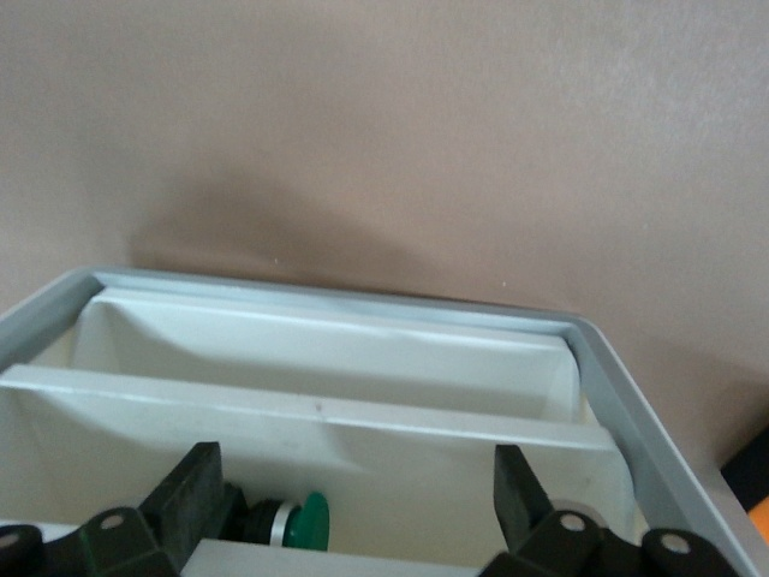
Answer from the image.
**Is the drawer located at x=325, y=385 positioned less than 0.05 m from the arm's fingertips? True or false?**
false

